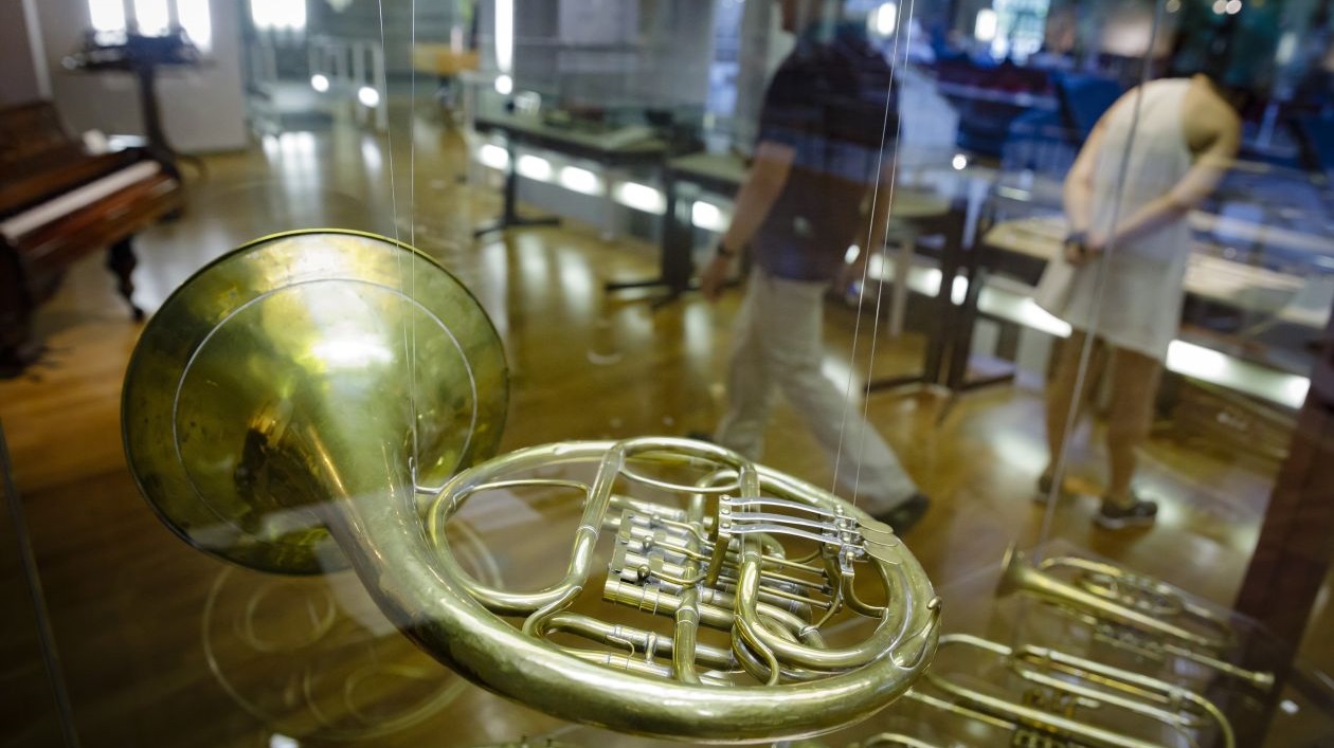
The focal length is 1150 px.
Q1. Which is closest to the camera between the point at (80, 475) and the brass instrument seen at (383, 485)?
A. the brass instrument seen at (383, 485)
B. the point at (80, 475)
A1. A

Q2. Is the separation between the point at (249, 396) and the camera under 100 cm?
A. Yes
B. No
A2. A

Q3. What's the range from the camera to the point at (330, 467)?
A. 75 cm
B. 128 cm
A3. A

